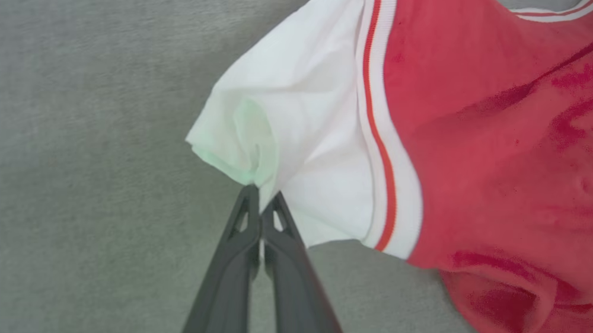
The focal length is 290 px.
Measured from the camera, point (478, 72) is 19.0 centimetres away.
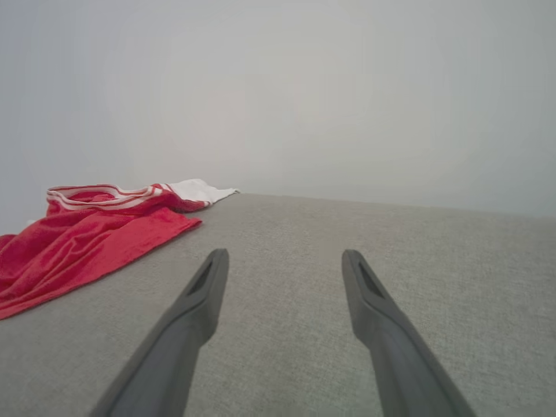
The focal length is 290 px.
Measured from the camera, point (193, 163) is 70.2 centimetres away.
